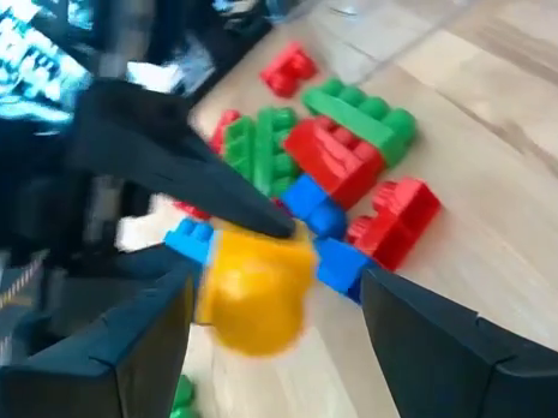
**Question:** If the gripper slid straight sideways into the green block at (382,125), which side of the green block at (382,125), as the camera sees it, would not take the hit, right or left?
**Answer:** Right

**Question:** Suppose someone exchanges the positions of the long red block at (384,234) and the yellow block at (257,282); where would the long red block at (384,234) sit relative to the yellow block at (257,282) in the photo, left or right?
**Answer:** Left

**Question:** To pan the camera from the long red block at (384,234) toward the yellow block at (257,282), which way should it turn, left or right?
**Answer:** Left

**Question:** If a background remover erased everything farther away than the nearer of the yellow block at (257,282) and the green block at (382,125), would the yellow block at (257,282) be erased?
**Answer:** No

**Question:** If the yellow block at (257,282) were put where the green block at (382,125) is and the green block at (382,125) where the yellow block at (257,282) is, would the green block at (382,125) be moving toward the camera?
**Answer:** Yes

